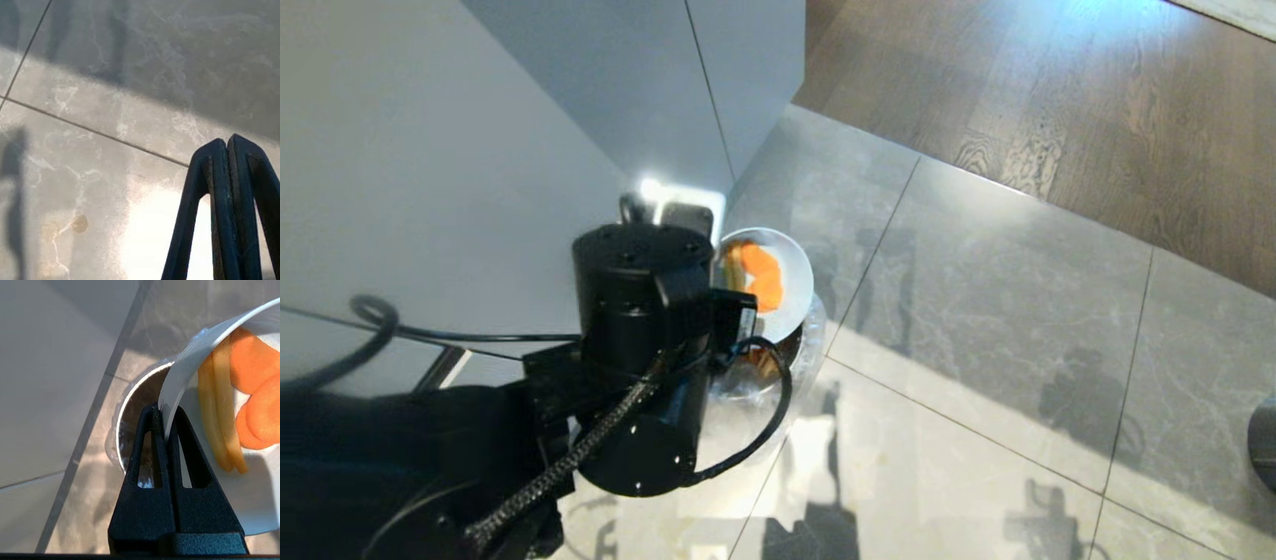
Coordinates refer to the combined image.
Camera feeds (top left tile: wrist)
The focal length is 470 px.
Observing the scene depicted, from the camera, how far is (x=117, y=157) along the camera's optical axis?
0.675m

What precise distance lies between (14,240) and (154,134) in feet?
0.826

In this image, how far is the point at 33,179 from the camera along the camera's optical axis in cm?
69.1

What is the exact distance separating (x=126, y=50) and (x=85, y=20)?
8.3cm

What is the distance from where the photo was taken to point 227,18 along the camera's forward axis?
0.692 m

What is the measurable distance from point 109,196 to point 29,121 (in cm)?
16.8

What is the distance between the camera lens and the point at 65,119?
27.65 inches

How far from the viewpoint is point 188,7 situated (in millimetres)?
707

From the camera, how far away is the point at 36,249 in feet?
2.182

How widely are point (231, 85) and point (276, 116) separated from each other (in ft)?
0.257

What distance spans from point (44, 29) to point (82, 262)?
0.358m

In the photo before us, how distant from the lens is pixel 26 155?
702mm

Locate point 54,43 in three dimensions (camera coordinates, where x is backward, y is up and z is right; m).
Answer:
(-0.733, 0.146, -0.127)

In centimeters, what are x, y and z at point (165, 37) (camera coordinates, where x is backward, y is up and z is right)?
(-70.3, 15.2, 4.0)

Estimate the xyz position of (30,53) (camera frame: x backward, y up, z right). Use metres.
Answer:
(-0.737, 0.130, -0.163)

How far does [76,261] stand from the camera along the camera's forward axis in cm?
65.0

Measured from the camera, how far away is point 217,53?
68.2cm
